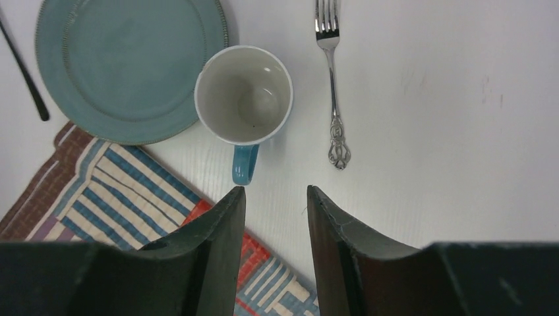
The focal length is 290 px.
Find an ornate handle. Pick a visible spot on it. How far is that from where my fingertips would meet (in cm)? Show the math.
Where the fingertips would meet: pixel (275, 191), depth ≈ 15.0 cm
Ornate handle: pixel (338, 154), depth ≈ 33.3 cm
Ahead = object depth - fingertip depth = 33.3 - 15.0 = 18.3 cm
Right of the fingertips ≈ 7.2 cm
Down from the fingertips ≈ -2.2 cm
Straight-line distance = √(ahead² + right² + down²) = √(18.3² + 7.2² + (-2.2)²) = 19.8 cm
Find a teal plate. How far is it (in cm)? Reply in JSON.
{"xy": [124, 51], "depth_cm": 33.1}
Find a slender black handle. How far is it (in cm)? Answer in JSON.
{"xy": [43, 112], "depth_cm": 34.5}
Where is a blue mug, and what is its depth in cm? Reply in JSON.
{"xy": [243, 90], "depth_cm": 32.5}
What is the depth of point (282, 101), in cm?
30.9
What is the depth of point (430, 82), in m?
0.323
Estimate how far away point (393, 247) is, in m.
0.074
